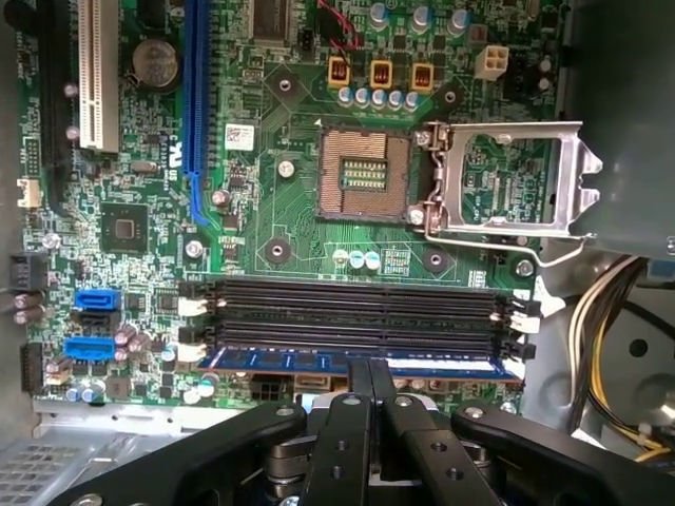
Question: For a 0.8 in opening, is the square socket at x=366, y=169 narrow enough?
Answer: no

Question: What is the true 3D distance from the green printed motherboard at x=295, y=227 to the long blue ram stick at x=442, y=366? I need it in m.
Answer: Just about 0.091 m.

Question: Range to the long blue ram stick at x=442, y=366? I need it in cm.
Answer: 18.2 cm.

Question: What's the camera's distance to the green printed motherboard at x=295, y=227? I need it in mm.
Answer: It's roughly 196 mm from the lens.

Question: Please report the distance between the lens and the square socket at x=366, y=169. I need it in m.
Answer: 0.193 m.

